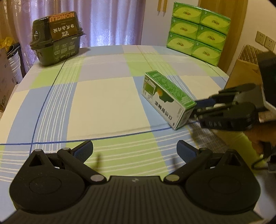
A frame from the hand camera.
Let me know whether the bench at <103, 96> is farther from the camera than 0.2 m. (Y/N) Y
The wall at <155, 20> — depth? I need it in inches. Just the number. 35.0
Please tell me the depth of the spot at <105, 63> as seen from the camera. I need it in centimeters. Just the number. 37.4
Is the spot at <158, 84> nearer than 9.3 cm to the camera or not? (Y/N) N
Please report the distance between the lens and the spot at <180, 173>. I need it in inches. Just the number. 2.5
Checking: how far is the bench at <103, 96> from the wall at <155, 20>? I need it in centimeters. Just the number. 98.5
